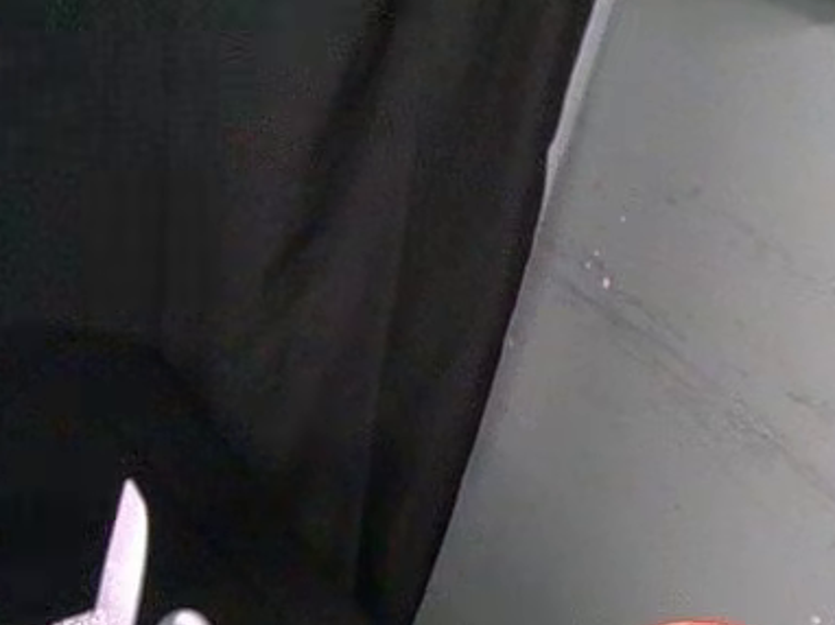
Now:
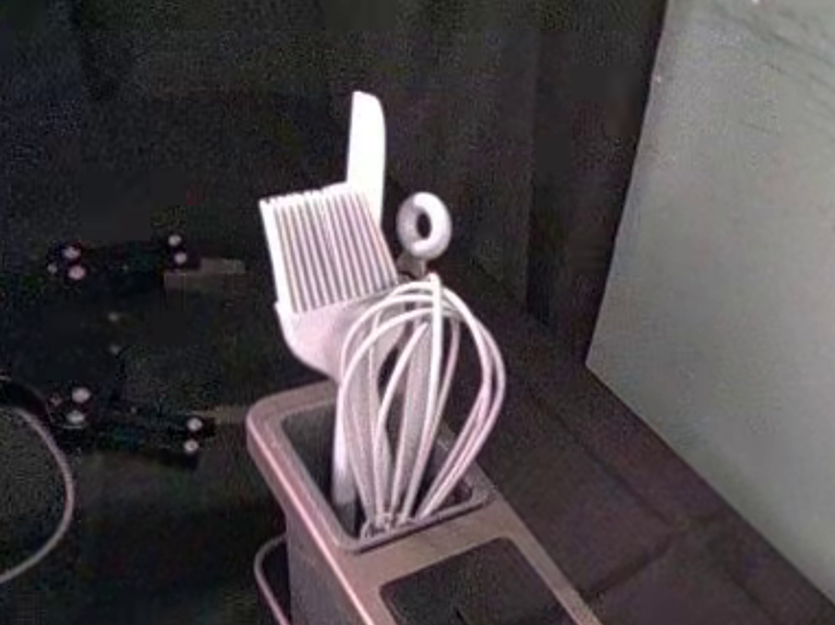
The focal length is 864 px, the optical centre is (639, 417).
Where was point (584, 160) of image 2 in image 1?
[431, 414]
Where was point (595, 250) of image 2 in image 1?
[437, 500]
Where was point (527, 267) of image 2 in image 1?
[364, 513]
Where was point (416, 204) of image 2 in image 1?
[177, 624]
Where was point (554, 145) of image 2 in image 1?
[401, 397]
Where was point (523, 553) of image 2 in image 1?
out of view
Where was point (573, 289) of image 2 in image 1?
[411, 538]
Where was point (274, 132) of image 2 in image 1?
[93, 374]
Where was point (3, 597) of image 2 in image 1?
out of view
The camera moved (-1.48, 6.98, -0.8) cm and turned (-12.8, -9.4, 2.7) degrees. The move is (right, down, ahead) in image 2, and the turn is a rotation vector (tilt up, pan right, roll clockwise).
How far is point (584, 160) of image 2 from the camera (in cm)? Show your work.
Same point in image 1: (431, 414)
Lens distortion: small
With the camera's turn undone = (431, 414) rotated by (12.8, 9.4, -2.7) degrees = (569, 226)
Disparity in y = 226 - 160 = 66 px
Pixels from centre = 226 - 417 = -191 px
Depth = (focal length * move down - pixels from centre * move ahead) / disparity = (864 * 6.98 - (-191) * (-0.8)) / 66 = (6030.72 - 152.8) / 66 = 5877.92 / 66 = 89.1 cm
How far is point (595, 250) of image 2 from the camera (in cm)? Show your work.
Same point in image 1: (437, 500)
Lens distortion: small
With the camera's turn undone = (437, 500) rotated by (12.8, 9.4, -2.7) degrees = (582, 312)
Disparity in y = 312 - 250 = 62 px
Pixels from centre = 312 - 417 = -105 px
Depth = (focal length * move down - pixels from centre * move ahead) / disparity = (864 * 6.98 - (-105) * (-0.8)) / 62 = (6030.72 - 84) / 62 = 5946.72 / 62 = 95.9 cm
